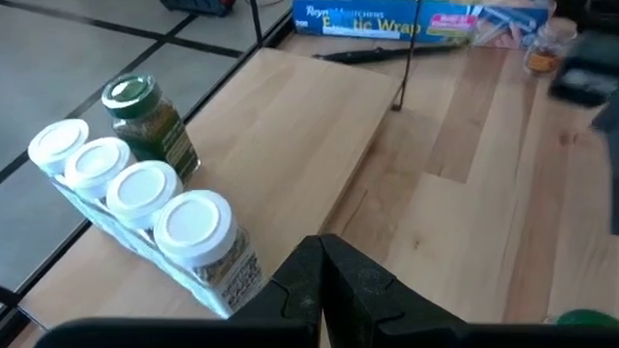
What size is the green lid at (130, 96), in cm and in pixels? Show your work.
Physical span ≈ 4.5 cm
Endpoints: (101, 96), (160, 96)
Span in pixels = 160 − 101 = 59 px
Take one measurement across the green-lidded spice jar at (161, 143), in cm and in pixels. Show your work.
Physical span ≈ 10.8 cm
Endpoints: (116, 79), (187, 179)
Span in pixels = √((187 − 116)² + (179 − 79)²) = 123 px
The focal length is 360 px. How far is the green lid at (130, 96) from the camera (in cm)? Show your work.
Distance = focal length × physical span ÷ span in pixels = 360 × 4.5 ÷ 59 = 27.5 cm
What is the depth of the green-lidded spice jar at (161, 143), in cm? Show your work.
Distance = focal length × physical span ÷ span in pixels = 360 × 10.8 ÷ 123 = 31.6 cm
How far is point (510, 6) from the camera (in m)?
0.457
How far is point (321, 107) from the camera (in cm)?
40.3
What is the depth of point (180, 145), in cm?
33.0
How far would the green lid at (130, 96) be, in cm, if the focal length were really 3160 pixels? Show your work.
Distance = focal length × physical span ÷ span in pixels = 3160 × 4.5 ÷ 59 = 241.0 cm
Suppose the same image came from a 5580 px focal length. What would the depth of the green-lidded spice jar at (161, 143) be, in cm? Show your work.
Distance = focal length × physical span ÷ span in pixels = 5580 × 10.8 ÷ 123 = 490.0 cm
